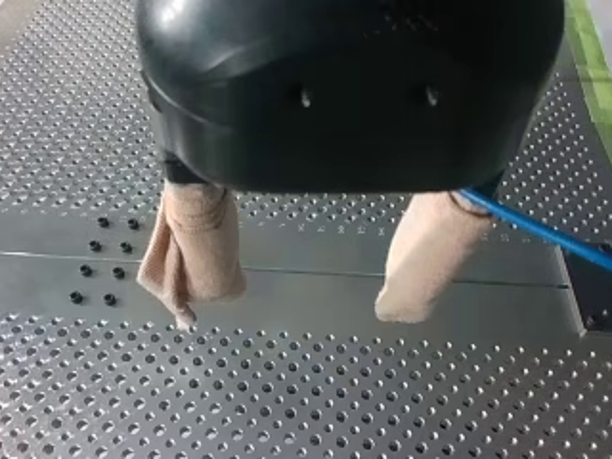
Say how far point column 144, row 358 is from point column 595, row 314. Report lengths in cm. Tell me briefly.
roughly 39.2 centimeters
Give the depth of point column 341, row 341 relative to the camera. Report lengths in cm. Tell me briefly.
The camera is 49.7 centimeters from point column 341, row 341.
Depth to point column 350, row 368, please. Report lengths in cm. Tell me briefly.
It's 48.0 centimeters away.
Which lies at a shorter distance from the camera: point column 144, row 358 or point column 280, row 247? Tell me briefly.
Point column 144, row 358 is the nearer one.
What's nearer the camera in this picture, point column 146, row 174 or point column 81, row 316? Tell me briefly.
Point column 81, row 316, by the look of it.
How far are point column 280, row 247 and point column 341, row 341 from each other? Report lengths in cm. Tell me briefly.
The distance is about 11.6 centimeters.
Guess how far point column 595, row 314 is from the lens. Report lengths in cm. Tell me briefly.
It's roughly 51.9 centimeters from the lens.
